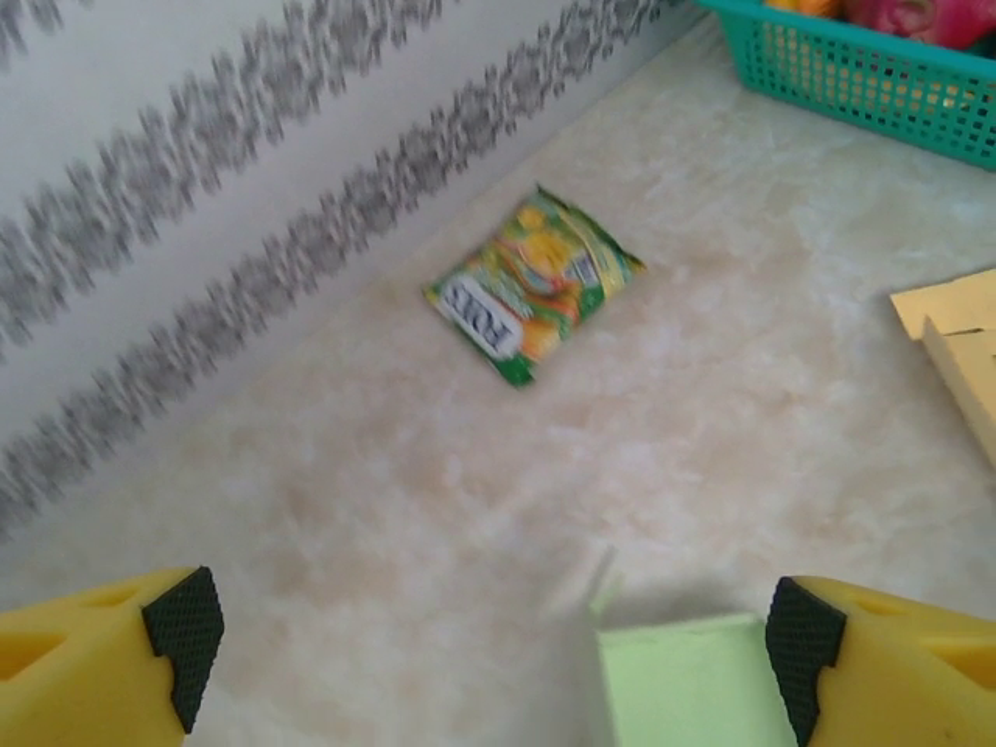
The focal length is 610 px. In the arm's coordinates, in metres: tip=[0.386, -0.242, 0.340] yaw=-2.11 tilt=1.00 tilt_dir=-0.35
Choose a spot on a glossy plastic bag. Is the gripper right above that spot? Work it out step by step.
Glossy plastic bag: at (533, 285)
Spot straight below the gripper: (641, 693)
Error right in the picture ≈ -0.051 m
Error up in the picture ≈ 0.294 m
Picture right, in the arm's axes = (cos(yaw), sin(yaw)) = (cos(-2.11), sin(-2.11)) = (-0.513, -0.858)
Picture up, in the arm's axes = (-sin(yaw), cos(yaw)) = (0.858, -0.513)
Move = error right × picture right + error up × picture up = -0.051 × (-0.513, -0.858) + 0.294 × (0.858, -0.513) = (0.278, -0.107) m
Target = tip + move = (0.386, -0.242) + (0.278, -0.107) = (0.664, -0.349) m
Distance to move = √(0.278² + (-0.107)²) = 0.298 m
Lined up (within 0.02 m)? 0.298 ≥ 0.02, so no
